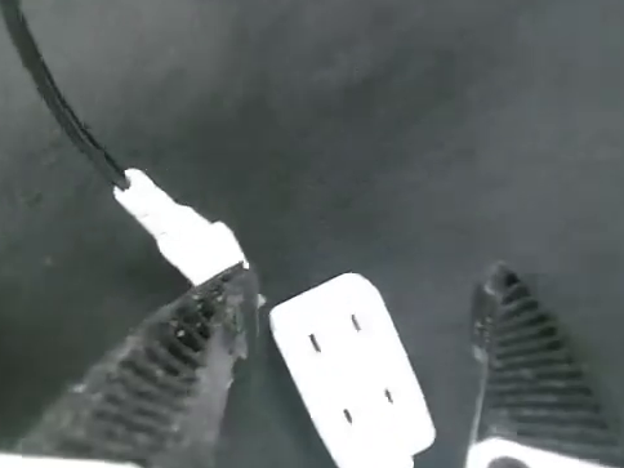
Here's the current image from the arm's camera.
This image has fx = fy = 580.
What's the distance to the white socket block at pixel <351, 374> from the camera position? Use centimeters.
Roughly 17.1 cm from the viewpoint.

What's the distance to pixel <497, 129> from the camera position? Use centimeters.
Roughly 18.1 cm from the viewpoint.

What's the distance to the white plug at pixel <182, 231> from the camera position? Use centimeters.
Roughly 16.0 cm from the viewpoint.

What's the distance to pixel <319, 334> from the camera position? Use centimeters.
Roughly 16.9 cm from the viewpoint.

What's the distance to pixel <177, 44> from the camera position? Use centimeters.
Roughly 16.9 cm from the viewpoint.

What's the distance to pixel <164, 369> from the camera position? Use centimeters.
Roughly 9.8 cm from the viewpoint.

